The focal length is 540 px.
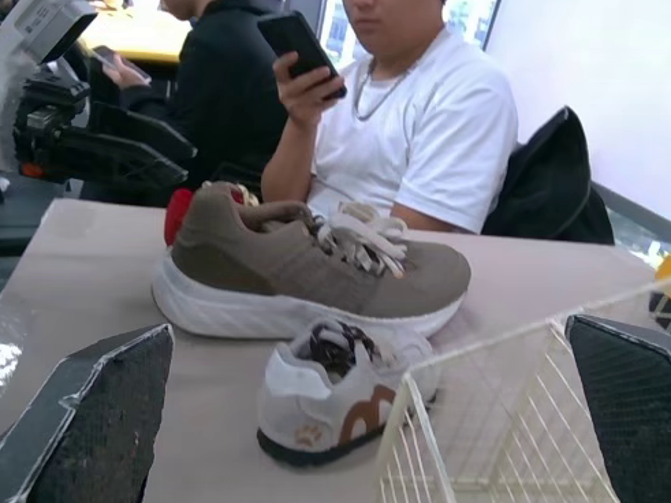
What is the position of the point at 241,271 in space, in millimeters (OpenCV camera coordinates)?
(-72, 15, 403)

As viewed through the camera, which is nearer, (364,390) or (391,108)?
(364,390)

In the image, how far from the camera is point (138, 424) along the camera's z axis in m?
0.083

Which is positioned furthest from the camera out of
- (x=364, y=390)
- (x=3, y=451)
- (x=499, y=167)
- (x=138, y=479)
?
(x=499, y=167)

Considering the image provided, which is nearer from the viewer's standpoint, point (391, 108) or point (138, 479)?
point (138, 479)

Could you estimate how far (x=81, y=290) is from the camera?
435 mm

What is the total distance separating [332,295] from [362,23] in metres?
0.604

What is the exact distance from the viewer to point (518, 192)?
84.9 centimetres

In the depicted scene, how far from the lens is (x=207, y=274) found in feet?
1.329

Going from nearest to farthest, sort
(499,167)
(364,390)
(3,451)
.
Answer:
(3,451) → (364,390) → (499,167)

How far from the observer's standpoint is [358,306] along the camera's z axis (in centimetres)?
41.3

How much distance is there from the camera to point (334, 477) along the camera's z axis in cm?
31.4

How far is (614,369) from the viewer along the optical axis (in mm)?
86

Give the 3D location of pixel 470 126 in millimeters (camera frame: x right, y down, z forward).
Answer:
(206, -191, 831)

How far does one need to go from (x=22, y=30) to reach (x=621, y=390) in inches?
14.71

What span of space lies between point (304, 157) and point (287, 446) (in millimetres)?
631

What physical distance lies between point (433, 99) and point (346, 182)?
0.199m

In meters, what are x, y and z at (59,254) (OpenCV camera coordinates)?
(-0.251, 0.003, 0.479)

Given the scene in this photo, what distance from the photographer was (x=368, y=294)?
1.360ft

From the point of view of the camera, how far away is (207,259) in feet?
1.326

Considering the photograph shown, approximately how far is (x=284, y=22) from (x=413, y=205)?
32.2 centimetres

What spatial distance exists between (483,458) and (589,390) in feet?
0.910

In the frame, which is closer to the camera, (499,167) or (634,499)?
(634,499)
